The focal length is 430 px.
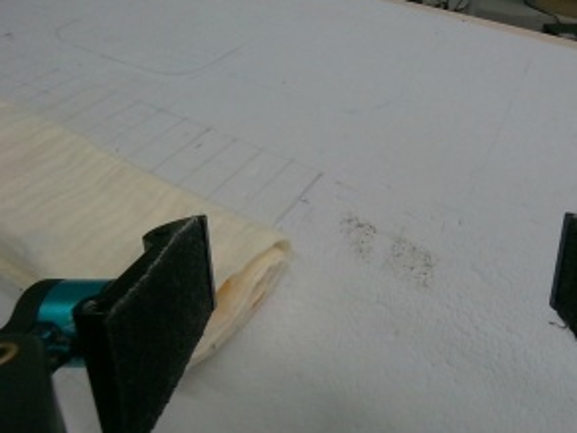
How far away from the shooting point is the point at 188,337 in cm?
9.0

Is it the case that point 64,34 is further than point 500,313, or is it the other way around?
point 64,34

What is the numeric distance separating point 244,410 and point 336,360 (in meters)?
0.036

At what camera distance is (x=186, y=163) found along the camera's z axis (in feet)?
0.792

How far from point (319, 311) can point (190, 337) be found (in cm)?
8.7

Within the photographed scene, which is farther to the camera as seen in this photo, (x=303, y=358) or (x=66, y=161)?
(x=66, y=161)

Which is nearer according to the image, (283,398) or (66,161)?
(283,398)

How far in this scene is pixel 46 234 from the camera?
0.182 metres

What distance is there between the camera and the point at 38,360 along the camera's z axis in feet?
0.195

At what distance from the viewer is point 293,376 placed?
0.153 m

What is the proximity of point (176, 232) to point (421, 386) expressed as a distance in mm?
107

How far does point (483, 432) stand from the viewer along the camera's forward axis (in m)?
0.136

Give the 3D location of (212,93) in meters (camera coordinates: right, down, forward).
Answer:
(-0.049, -0.081, 0.293)

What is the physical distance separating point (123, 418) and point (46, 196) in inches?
6.26

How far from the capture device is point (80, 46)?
34.6 cm

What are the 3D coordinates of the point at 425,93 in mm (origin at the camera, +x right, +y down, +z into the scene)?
(95, -85, 290)

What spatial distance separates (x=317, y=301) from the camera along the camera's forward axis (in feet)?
0.574

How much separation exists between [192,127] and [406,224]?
0.142m

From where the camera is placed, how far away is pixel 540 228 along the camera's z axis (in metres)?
0.198

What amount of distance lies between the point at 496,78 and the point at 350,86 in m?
0.112

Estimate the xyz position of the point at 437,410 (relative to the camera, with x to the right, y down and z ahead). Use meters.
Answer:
(0.051, 0.067, 0.142)

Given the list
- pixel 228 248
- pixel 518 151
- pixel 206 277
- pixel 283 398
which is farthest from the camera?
pixel 518 151

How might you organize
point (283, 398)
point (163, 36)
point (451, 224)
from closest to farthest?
1. point (283, 398)
2. point (451, 224)
3. point (163, 36)
